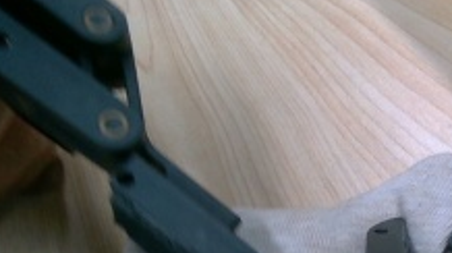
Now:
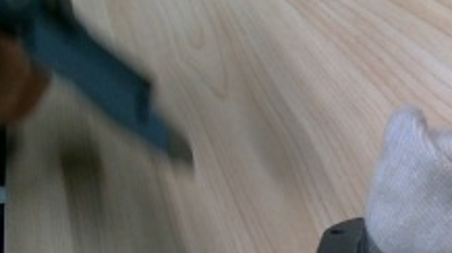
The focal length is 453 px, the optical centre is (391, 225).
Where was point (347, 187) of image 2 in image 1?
[271, 175]
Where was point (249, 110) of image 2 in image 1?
[175, 88]
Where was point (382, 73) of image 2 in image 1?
[315, 81]
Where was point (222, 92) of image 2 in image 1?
[146, 64]
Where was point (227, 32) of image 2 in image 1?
[156, 7]
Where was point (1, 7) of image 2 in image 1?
moved
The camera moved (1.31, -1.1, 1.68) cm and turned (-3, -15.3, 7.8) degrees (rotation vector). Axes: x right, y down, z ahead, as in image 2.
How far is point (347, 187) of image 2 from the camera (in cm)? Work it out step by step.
In image 1: (271, 175)
Lens distortion: small
Corrected for the turn = (271, 175) rotated by (3, 15.3, -7.8) degrees = (387, 161)
Shift in x = 387 - 347 = 40 px
Pixels from centre = 387 - 391 = -4 px
Depth = (focal length * move right - pixels from centre * move ahead) / shift = (453 * 1.31 - (-4) * 1.68) / 40 = (593.43 - (-6.72)) / 40 = 600.15 / 40 = 15.0 cm
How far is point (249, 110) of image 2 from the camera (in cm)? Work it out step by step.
In image 1: (175, 88)
Lens distortion: small
Corrected for the turn = (175, 88) rotated by (3, 15.3, -7.8) degrees = (291, 96)
Shift in x = 291 - 249 = 42 px
Pixels from centre = 291 - 391 = -100 px
Depth = (focal length * move right - pixels from centre * move ahead) / shift = (453 * 1.31 - (-100) * 1.68) / 42 = (593.43 - (-168)) / 42 = 761.43 / 42 = 18.1 cm
